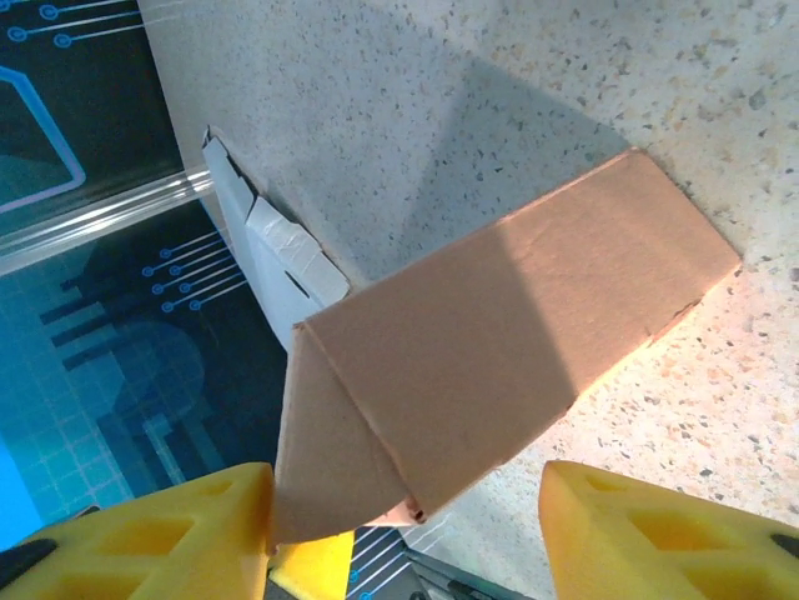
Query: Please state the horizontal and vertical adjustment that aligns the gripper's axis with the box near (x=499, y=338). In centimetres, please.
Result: 1.9 to the right, then 2.2 up
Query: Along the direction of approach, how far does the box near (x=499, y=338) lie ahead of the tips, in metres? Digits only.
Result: 0.019
